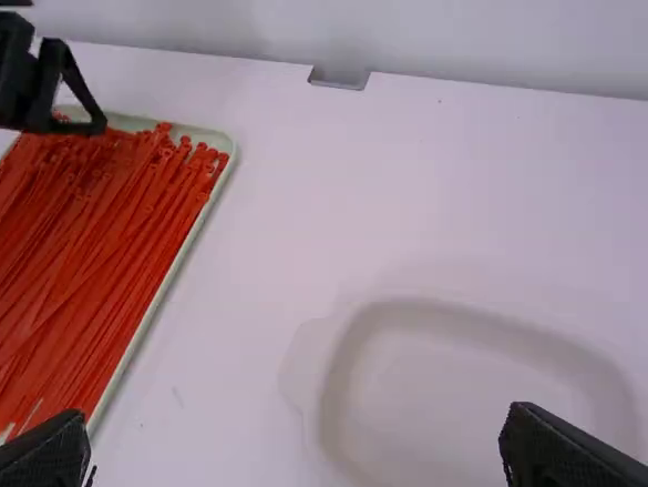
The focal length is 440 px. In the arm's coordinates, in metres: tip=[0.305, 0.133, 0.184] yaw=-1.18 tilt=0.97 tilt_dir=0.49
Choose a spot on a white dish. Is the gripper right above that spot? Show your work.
White dish: pixel (460, 399)
Spot straight below the gripper: (344, 483)
Offset right in the image: about 0.080 m
Offset up in the image: about 0.053 m
Image right, in the arm's axes = (cos(yaw), sin(yaw)) = (cos(-1.18), sin(-1.18)) = (0.381, -0.925)
Image up, in the arm's axes = (-sin(yaw), cos(yaw)) = (0.925, 0.381)
Move = offset right * image right + offset up * image up = 0.080 * (0.381, -0.925) + 0.053 * (0.925, 0.381) = (0.080, -0.054) m
Target = tip + move = (0.305, 0.133) + (0.080, -0.054) = (0.385, 0.079) m
Length of the move = sqrt(0.080^2 + (-0.054)^2) = 0.097 m
Lined up (within 0.02 m)? 0.097 >= 0.02, so no
